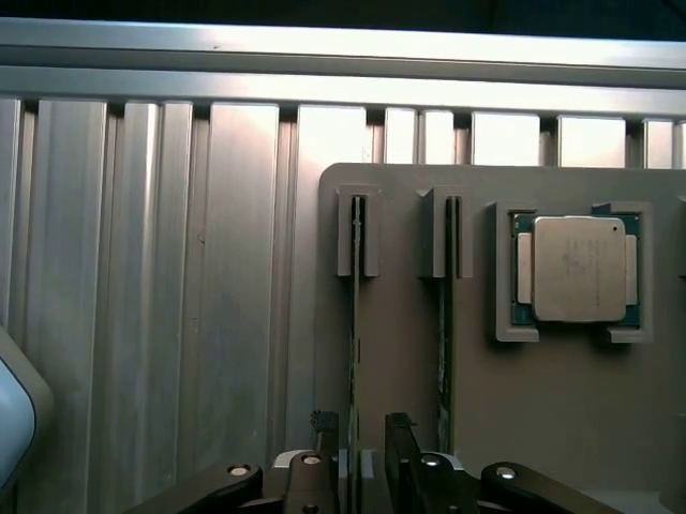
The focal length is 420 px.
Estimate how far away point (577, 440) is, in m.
0.18
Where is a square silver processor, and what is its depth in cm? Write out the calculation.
Position in the image: (580, 251)
Opposite edges: (579, 216), (579, 322)
Size in the image = 322 - 216 = 106 px
True size: about 4.3 cm
Distance from the camera = focal length * true size / size in the image = 420 * 4.3 / 106 = 17.0 cm
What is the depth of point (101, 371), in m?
0.19
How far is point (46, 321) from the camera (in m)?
0.19
